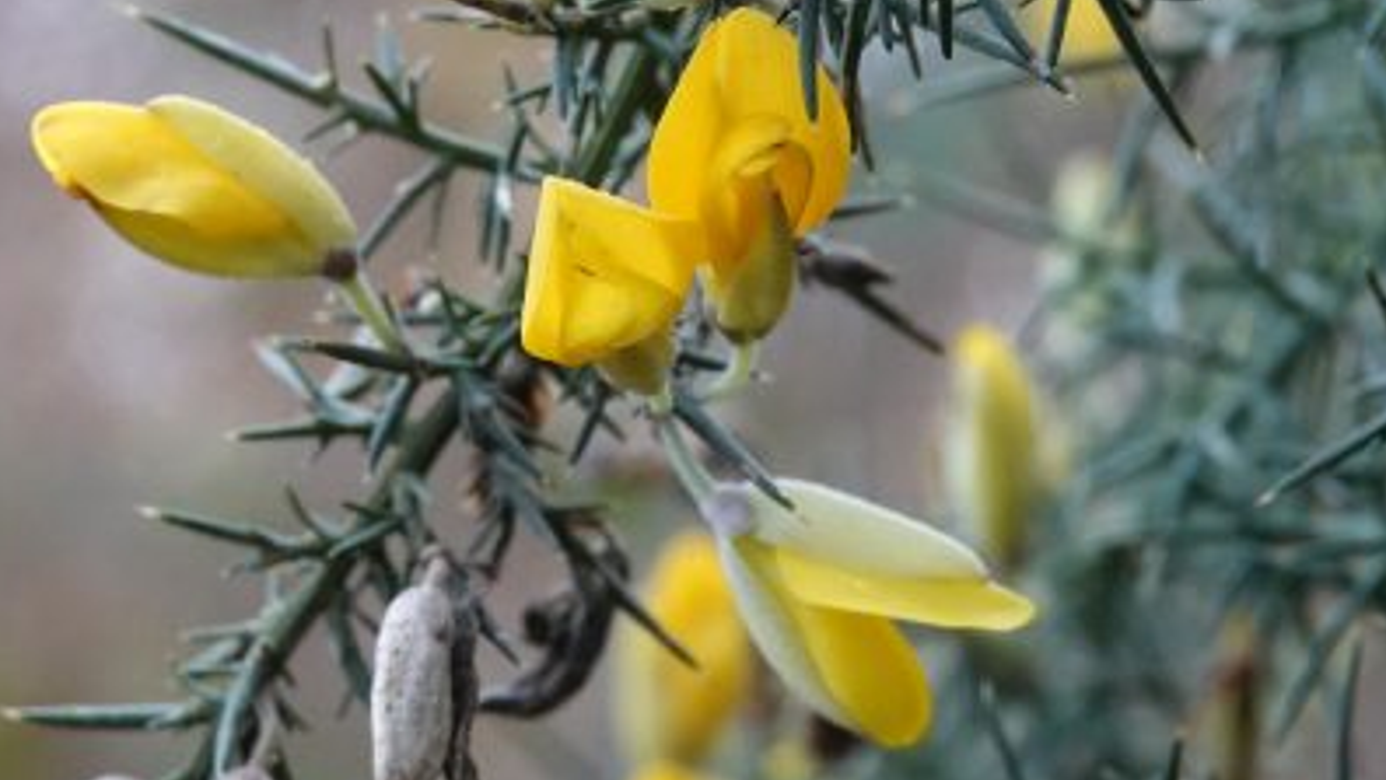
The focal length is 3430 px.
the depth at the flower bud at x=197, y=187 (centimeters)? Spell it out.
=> Seventeen centimetres
